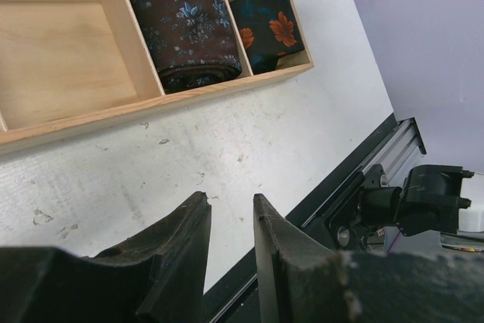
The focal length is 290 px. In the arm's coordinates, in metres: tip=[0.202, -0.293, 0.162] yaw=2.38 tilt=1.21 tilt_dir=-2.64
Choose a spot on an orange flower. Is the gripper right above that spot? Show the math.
Orange flower: pixel (281, 26)
Spot straight below the gripper: (132, 210)
Offset right in the image ≈ 0.124 m
Offset up in the image ≈ 0.209 m
Image right, in the arm's axes = (cos(yaw), sin(yaw)) = (cos(2.38), sin(2.38)) = (-0.724, 0.690)
Image up, in the arm's axes = (-sin(yaw), cos(yaw)) = (-0.690, -0.724)
Move = offset right · image right + offset up · image up = 0.124 · (-0.724, 0.690) + 0.209 · (-0.690, -0.724) = (-0.234, -0.066) m
Goal = tip + move = (0.202, -0.293) + (-0.234, -0.066) = (-0.032, -0.359) m
Length of the move = √((-0.234)² + (-0.066)²) = 0.243 m
Lined up (within 0.02 m)? 0.243 ≥ 0.02, so no
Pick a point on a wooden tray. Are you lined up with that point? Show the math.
Wooden tray: pixel (58, 80)
Spot straight below the gripper: (132, 210)
Offset right in the image ≈ -0.073 m
Offset up in the image ≈ 0.103 m
Image right, in the arm's axes = (cos(yaw), sin(yaw)) = (cos(2.38), sin(2.38)) = (-0.724, 0.690)
Image up, in the arm's axes = (-sin(yaw), cos(yaw)) = (-0.690, -0.724)
Move = offset right · image right + offset up · image up = -0.073 · (-0.724, 0.690) + 0.103 · (-0.690, -0.724) = (-0.018, -0.125) m
Goal = tip + move = (0.202, -0.293) + (-0.018, -0.125) = (0.184, -0.418) m
Length of the move = √((-0.018)² + (-0.125)²) = 0.126 m
Lined up (within 0.02 m)? 0.126 ≥ 0.02, so no
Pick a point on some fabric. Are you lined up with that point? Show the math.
Fabric: pixel (187, 28)
Spot straight below the gripper: (132, 210)
Offset right in the image ≈ 0.010 m
Offset up in the image ≈ 0.153 m
Image right, in the arm's axes = (cos(yaw), sin(yaw)) = (cos(2.38), sin(2.38)) = (-0.724, 0.690)
Image up, in the arm's axes = (-sin(yaw), cos(yaw)) = (-0.690, -0.724)
Move = offset right · image right + offset up · image up = 0.010 · (-0.724, 0.690) + 0.153 · (-0.690, -0.724) = (-0.113, -0.104) m
Goal = tip + move = (0.202, -0.293) + (-0.113, -0.104) = (0.089, -0.397) m
Length of the move = √((-0.113)² + (-0.104)²) = 0.154 m
Lined up (within 0.02 m)? 0.154 ≥ 0.02, so no
